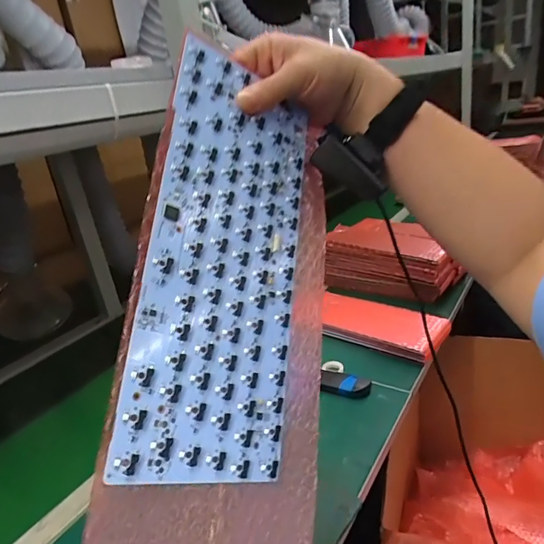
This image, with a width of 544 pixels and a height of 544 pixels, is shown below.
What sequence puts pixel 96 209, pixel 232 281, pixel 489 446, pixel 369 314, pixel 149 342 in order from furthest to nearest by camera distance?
pixel 489 446 → pixel 96 209 → pixel 369 314 → pixel 232 281 → pixel 149 342

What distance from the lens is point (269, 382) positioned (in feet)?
0.995

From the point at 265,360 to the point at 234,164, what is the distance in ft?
0.487

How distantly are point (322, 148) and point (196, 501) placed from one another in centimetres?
28.8

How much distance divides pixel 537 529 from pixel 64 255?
4.010 ft

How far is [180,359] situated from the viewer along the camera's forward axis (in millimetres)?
266

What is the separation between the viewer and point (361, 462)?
55.2cm

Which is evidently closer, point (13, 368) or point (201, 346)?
point (201, 346)

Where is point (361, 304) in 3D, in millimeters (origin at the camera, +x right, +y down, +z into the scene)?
(189, 69, 884)

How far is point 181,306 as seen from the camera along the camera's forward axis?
0.895ft

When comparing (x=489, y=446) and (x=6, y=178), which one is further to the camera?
(x=489, y=446)

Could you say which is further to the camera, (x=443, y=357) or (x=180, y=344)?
(x=443, y=357)

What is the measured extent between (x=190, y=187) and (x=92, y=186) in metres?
0.801

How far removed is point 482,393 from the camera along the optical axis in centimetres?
107.9

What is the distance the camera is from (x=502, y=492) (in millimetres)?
1063

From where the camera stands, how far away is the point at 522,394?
41.80 inches

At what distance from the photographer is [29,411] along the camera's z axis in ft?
3.342

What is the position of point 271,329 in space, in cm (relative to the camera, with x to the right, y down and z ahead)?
(0.0, 4.3, 31.3)

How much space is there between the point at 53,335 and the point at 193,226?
0.968m

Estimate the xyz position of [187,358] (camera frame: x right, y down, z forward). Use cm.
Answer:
(-5.4, 5.6, 26.9)

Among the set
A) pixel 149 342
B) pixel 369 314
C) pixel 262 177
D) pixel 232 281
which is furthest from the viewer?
pixel 369 314

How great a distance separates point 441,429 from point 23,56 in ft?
4.276

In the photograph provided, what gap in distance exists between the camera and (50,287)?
1080 mm
